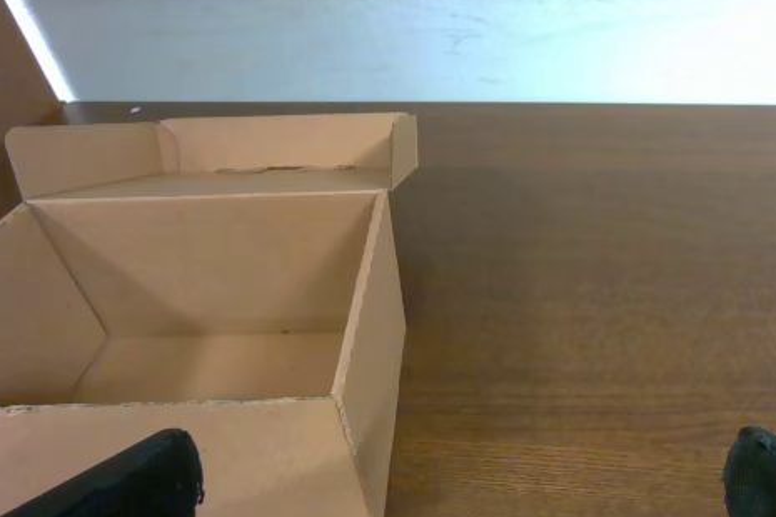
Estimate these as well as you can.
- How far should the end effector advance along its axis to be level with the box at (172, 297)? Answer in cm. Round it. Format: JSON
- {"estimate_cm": 21}
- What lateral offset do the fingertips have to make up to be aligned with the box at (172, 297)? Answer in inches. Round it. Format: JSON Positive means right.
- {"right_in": -7}
